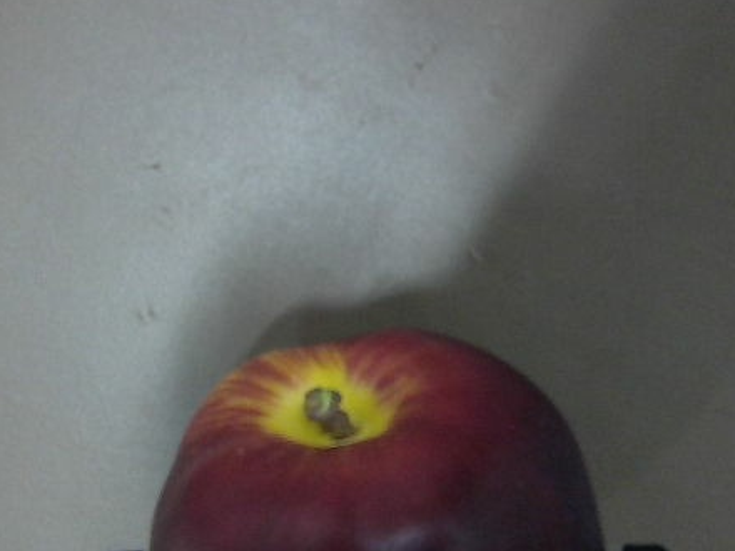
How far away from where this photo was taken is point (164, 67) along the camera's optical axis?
0.149m

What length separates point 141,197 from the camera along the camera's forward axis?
0.156 m

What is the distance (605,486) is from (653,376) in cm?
2.6

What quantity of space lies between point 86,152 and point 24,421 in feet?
0.213

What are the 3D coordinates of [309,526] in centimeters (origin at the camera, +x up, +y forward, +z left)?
(-3.8, 11.6, 0.9)

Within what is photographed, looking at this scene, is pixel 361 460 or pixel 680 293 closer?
pixel 361 460

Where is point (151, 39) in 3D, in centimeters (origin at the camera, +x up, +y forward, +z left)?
(4.6, 14.8, 4.2)

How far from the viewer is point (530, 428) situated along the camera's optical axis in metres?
0.135

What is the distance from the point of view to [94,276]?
162 mm

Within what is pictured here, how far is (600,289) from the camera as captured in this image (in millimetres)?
155

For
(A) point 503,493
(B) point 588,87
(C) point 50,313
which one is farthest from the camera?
(C) point 50,313

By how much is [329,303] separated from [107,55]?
0.066 meters

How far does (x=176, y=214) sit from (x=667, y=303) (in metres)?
0.099

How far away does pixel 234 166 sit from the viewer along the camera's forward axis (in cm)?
15.3

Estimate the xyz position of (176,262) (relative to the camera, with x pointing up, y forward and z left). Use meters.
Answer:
(0.003, 0.160, 0.040)

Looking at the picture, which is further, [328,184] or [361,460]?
[328,184]

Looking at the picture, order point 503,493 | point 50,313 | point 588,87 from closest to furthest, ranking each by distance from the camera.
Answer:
1. point 503,493
2. point 588,87
3. point 50,313

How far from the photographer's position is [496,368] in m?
0.144

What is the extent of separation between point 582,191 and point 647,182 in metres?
0.012

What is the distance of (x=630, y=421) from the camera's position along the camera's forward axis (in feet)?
0.530

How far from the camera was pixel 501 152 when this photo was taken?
0.488 feet

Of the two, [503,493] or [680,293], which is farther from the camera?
[680,293]

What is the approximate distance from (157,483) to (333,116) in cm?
9.2
